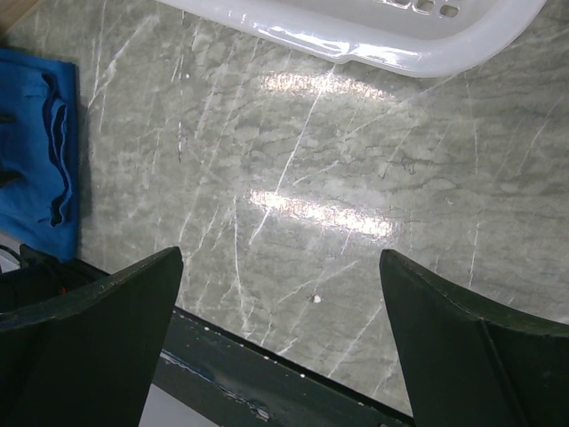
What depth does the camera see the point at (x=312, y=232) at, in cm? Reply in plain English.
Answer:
I'd estimate 29.8 centimetres.
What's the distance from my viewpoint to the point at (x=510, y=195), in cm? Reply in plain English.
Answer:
That's 22.0 centimetres.
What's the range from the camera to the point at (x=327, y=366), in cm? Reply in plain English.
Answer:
About 31.4 centimetres.
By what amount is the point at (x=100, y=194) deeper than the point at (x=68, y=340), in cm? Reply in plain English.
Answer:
My estimate is 37.5 centimetres.
